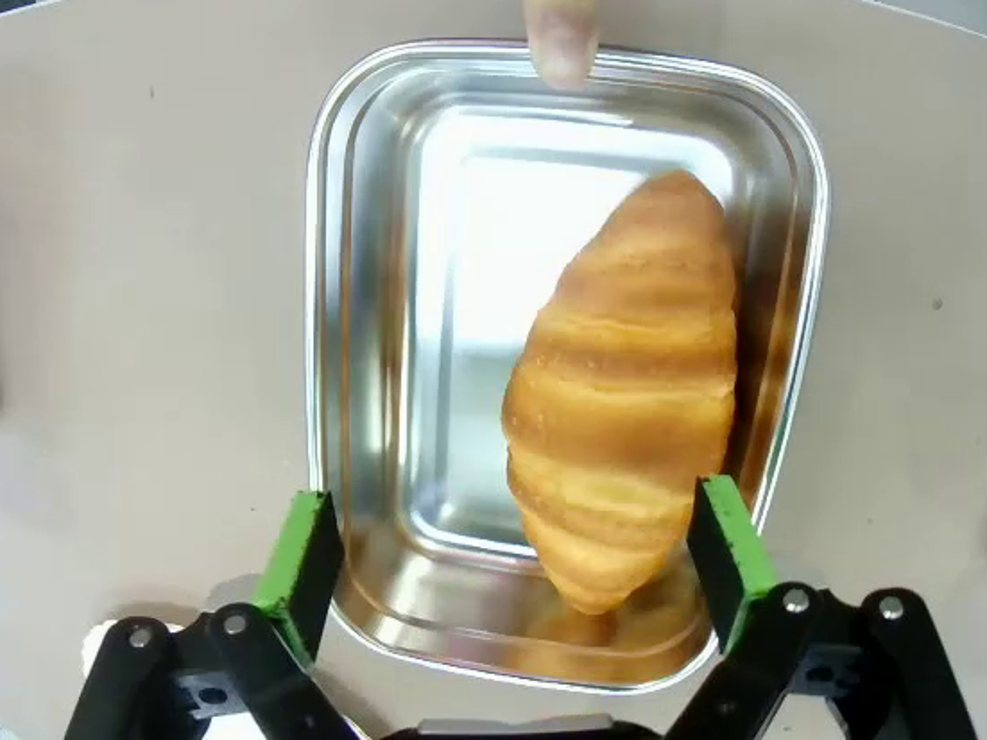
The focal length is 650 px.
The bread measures 7 centimeters across.
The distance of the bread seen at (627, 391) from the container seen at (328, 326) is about 8 centimeters.
